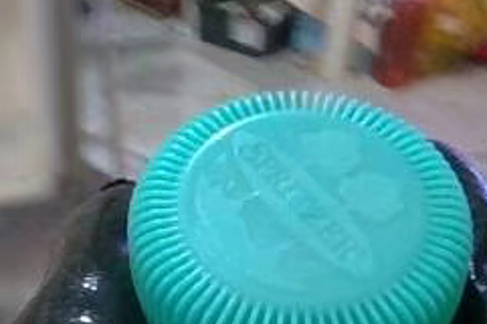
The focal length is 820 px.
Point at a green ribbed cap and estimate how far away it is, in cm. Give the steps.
Pixel: (302, 223)
Opposite edges: (132, 266), (467, 266)
Apparent size = 467 - 132 = 335 px
Real size ≈ 3.0 cm
Distance from the camera = focal length · real size / apparent size = 820 · 3.0 / 335 = 7.3 cm
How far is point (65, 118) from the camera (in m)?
0.971
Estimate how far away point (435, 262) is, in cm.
7.1
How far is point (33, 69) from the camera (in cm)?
92.2
